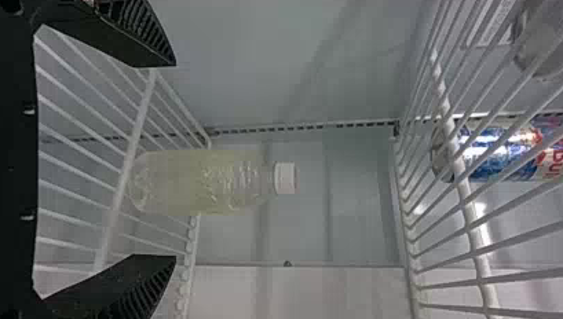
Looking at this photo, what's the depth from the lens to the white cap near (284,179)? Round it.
Estimated at 0.27 m.
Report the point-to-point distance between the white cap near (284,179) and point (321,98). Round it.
That's roughly 0.15 m.
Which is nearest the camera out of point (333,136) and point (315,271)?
Point (315,271) is closer.
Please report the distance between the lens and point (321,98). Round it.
Roughly 0.37 m from the viewpoint.
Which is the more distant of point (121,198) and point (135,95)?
Point (135,95), I'd say.
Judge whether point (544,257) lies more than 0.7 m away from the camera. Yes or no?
no
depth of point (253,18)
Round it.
Looks like 0.27 m.
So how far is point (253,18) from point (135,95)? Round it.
Close to 0.20 m.
